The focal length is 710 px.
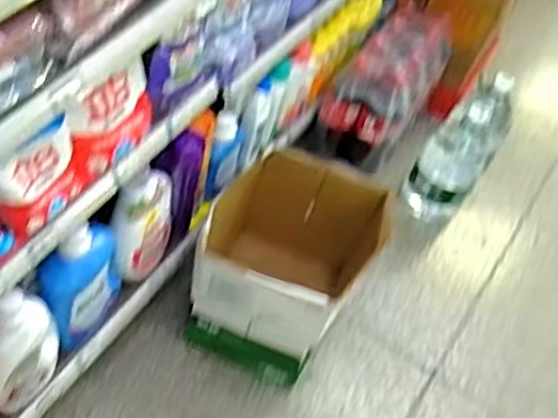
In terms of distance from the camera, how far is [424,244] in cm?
205.2

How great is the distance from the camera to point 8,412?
4.016ft

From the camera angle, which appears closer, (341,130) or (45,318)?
(45,318)

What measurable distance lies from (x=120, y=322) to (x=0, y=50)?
31.90 inches

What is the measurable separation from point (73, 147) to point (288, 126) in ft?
3.06

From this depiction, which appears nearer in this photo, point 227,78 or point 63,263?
point 63,263

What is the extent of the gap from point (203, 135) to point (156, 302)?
416 mm

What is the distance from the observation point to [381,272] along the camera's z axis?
6.253 feet

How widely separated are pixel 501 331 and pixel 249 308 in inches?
28.68

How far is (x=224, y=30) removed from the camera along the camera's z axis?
4.655 feet

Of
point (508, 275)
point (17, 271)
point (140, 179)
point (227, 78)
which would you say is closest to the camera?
point (17, 271)

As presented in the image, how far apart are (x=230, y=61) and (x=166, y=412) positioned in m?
0.75

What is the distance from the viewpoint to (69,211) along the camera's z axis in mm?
1158

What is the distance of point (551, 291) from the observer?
1.99 metres

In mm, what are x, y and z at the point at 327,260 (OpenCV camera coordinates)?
(111, 128, 1770)

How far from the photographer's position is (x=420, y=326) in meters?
1.81

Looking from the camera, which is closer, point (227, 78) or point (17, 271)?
point (17, 271)

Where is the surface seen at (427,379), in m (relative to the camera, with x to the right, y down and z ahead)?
(0.336, 0.397, 1.710)

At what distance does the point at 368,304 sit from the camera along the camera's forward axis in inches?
71.44

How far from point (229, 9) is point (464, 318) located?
976 mm

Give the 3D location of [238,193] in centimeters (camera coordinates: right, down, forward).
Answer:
(-10.0, -3.6, 172.3)

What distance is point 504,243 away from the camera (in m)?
2.07

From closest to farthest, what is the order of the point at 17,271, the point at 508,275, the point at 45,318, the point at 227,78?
the point at 17,271
the point at 45,318
the point at 227,78
the point at 508,275
